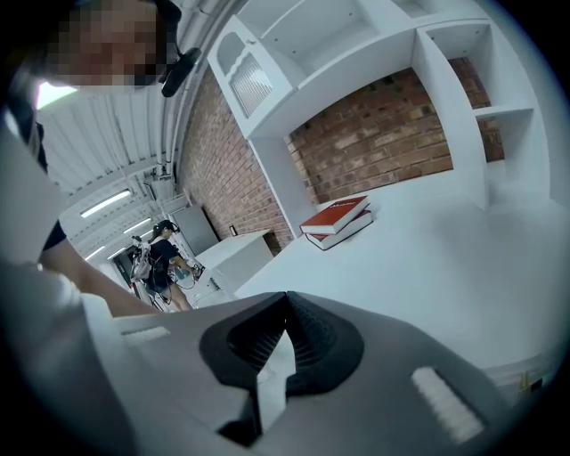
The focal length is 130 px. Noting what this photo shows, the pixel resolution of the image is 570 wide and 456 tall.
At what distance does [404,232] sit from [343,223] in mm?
177

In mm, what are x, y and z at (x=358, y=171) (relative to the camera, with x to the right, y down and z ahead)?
(356, -263, 588)

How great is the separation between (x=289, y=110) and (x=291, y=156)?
277mm

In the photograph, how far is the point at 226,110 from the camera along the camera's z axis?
882mm

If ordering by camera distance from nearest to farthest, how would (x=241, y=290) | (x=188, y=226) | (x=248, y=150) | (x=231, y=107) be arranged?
(x=241, y=290) < (x=231, y=107) < (x=248, y=150) < (x=188, y=226)

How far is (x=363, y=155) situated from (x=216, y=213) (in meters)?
1.980

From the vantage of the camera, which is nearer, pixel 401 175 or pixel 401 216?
pixel 401 216

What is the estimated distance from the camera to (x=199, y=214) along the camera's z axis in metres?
2.102

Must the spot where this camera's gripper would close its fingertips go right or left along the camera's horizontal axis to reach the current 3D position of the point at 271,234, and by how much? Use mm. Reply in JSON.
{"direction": "left", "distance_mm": 131}

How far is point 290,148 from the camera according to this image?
74.6cm

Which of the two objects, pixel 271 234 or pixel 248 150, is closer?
pixel 248 150

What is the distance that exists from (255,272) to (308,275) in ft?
2.699

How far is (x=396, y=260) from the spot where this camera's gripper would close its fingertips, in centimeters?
27.7

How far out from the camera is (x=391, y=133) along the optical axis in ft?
1.367

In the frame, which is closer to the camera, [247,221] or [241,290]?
[241,290]

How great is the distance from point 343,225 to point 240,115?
60.2cm

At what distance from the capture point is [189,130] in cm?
141.3

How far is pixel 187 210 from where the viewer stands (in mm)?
1972

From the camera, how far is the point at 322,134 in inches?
23.64

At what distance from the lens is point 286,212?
0.603 meters

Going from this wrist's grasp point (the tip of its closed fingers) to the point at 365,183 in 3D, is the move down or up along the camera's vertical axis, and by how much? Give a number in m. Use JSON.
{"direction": "up", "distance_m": 0.257}

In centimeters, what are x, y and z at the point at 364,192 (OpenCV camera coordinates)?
(36.8, -15.1, 56.7)

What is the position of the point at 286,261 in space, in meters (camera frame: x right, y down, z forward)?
(0.002, 0.130, 0.472)

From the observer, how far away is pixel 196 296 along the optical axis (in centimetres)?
214.4

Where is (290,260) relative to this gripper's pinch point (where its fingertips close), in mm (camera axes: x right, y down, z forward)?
(25, 71, 356)

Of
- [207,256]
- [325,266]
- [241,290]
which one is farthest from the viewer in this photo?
[207,256]

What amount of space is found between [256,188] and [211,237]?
5.314 ft
